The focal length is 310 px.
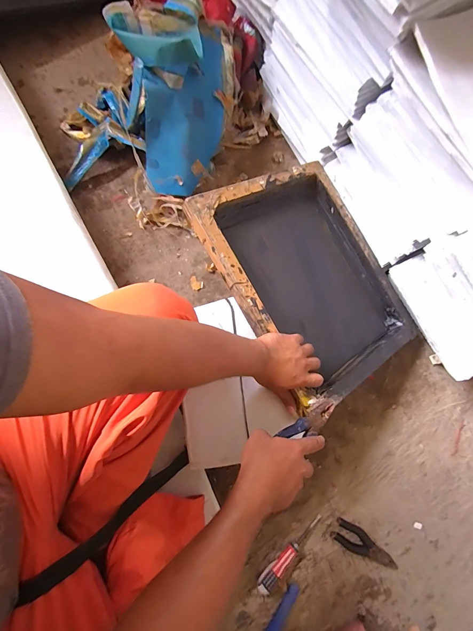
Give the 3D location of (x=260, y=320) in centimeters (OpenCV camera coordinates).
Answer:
(4.3, 0.9, 53.9)

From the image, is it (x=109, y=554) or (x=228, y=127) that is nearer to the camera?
(x=109, y=554)

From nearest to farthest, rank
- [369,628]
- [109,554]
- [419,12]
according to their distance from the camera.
[419,12] → [109,554] → [369,628]

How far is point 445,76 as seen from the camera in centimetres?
42.0

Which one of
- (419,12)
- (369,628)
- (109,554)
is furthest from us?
(369,628)

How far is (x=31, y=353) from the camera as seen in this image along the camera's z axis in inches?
7.94

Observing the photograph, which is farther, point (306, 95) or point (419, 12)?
point (306, 95)

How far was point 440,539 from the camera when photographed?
656 millimetres

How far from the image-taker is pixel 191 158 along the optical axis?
667 millimetres

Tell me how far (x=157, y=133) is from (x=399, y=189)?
49.8 cm

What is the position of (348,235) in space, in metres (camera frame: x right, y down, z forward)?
(0.250, -0.178, 0.687)

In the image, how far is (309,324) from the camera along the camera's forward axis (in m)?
0.638

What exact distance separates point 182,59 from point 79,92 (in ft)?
1.036

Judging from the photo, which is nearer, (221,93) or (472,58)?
(472,58)

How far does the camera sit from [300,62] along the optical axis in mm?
607

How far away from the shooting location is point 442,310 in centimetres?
62.0

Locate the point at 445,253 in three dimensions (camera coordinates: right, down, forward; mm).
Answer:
(356, -106, 525)

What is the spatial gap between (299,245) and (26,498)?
0.624 metres

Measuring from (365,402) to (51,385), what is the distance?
2.126 feet

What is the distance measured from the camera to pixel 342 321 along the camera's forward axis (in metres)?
0.655

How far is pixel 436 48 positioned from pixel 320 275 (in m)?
0.385

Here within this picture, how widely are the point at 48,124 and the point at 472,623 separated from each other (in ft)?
4.544

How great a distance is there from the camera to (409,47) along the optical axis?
0.422 meters
